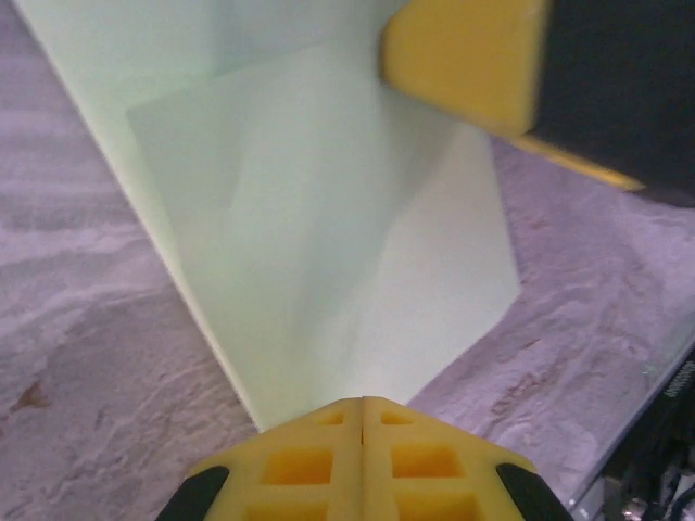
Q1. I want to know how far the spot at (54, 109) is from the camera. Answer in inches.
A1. 2.6 in

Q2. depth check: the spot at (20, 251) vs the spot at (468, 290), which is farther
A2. The spot at (468, 290)

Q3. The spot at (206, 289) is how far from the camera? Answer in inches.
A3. 3.4 in

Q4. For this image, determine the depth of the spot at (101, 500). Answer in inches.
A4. 3.2 in

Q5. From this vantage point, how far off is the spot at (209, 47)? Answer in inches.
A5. 3.1 in

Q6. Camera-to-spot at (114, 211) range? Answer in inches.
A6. 2.9 in

